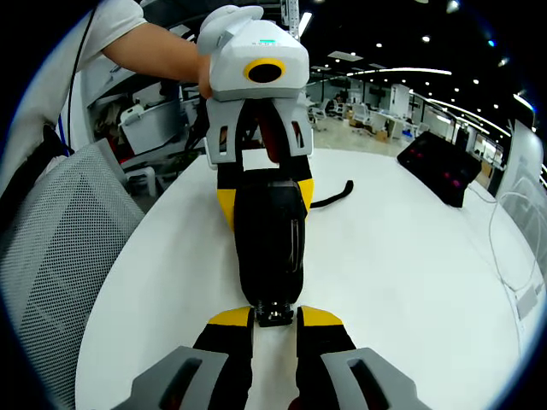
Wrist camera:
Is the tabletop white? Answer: Yes, the tabletop is white.
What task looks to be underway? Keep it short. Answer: Possibly handling a black object with grippers.
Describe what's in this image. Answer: A wide-angle view over a white table shows a gripper with yellow-tipped fingers in front, a black object just beyond them, a similar white, black and yellow device held by a person, and an open office behind.
Between the point at pixel column 273, row 315 and the point at column 311, row 187, what's the distance? Answer in a sentence. Answer: The distance from the point at pixel column 273, row 315 to the point at column 311, row 187 is 11.4 centimeters.
What's the camera depth reading for the point at column 331, row 143? Answer in a sentence. Answer: Relative to the camera, the point at column 331, row 143 sits at a depth of 275.7 centimeters.
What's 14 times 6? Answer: 14 times 6 is 84.
Looking at this photo, would you say the point at pixel column 273, row 315 is nearer to the camera than the point at column 311, row 187? Reply YES or NO. Answer: YES
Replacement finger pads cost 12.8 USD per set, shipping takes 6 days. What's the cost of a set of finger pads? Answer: A set of finger pads costs 12.8 USD.
